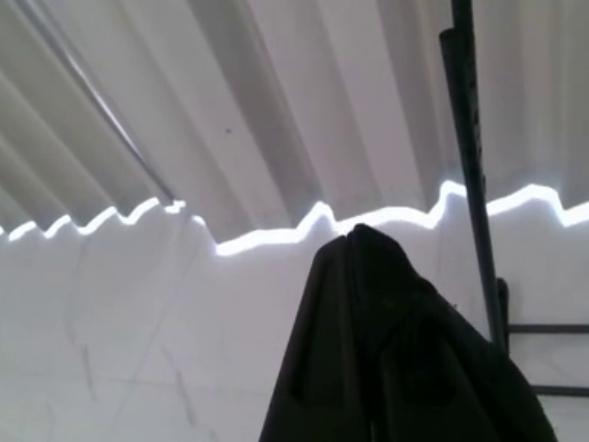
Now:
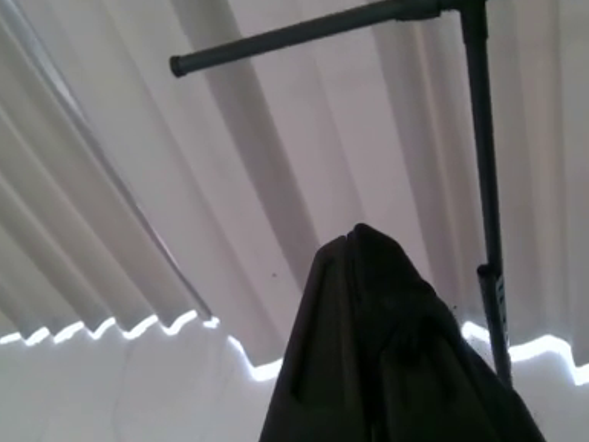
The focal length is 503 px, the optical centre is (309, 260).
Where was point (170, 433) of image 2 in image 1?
[128, 318]
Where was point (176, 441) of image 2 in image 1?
[134, 325]
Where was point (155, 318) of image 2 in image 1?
[113, 210]
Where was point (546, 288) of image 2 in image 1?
[534, 132]
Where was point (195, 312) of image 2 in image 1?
[156, 199]
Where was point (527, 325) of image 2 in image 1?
[509, 174]
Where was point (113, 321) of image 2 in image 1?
[68, 219]
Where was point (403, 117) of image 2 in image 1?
out of view
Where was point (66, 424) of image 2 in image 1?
[20, 317]
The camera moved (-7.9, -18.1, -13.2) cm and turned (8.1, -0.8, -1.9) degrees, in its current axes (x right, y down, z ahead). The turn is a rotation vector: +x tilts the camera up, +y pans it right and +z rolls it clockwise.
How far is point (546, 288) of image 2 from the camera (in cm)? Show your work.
In image 1: (534, 132)
Lens distortion: small
With the camera's turn undone = (534, 132) rotated by (-8.1, 0.8, 1.9) degrees = (540, 212)
Shift in y = 212 - 288 = -76 px
Pixels from centre = 212 - 260 = -48 px
Depth = (focal length * move down - pixels from centre * move ahead) / shift = (503 * (-18.1) - (-48) * (-13.2)) / (-76) = (-9104.3 - 633.6) / (-76) = -9737.9 / (-76) = 128.1 cm
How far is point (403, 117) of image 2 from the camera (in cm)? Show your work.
In image 1: out of view, so can't triangulate
Estimated depth ~ 99.9 cm
